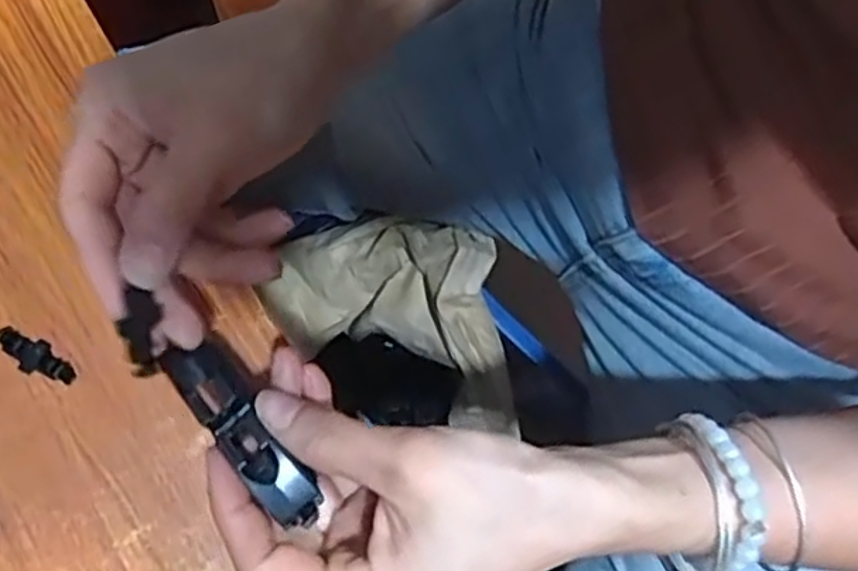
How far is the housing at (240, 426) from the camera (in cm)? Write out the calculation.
Opposite edges: (182, 349), (307, 527)
Actual span: about 7.0 cm
Apparent span = sqrt((307 - 182)^2 + (527 - 349)^2) = 218 px
Focal length: about 810 px
Distance = focal length * actual span / apparent span = 810 * 7.0 / 218 = 26.0 cm
